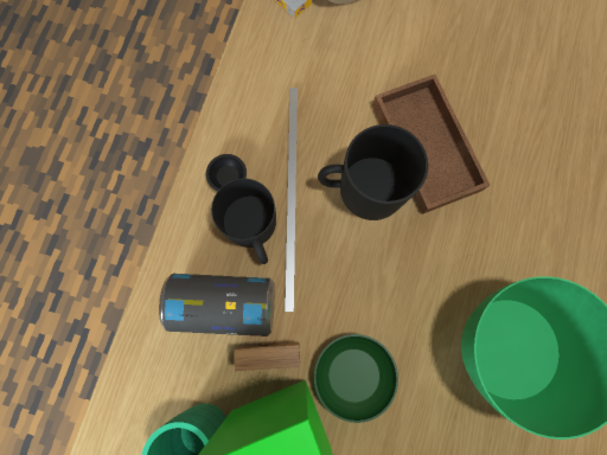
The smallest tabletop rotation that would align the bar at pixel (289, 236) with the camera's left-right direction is 89 degrees.
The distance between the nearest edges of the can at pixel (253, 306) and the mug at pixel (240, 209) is 1.6 cm.
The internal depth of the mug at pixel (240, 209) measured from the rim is 6.4 cm.
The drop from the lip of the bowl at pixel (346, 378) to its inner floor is 1.9 cm.
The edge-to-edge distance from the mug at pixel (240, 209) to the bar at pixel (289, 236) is 1.4 cm.
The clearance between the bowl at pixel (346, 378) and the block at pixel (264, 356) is 1.7 cm.
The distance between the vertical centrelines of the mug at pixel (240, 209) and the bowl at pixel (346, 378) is 22.7 cm.
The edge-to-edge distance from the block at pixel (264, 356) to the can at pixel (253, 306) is 1.0 cm.
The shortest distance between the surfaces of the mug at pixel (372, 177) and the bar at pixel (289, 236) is 4.0 cm.
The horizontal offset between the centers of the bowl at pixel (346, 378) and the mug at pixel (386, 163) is 23.3 cm.
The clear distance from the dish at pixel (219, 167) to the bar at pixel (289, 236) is 5.3 cm.
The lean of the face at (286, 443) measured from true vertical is 90 degrees.
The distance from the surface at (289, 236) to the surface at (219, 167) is 12.9 cm.
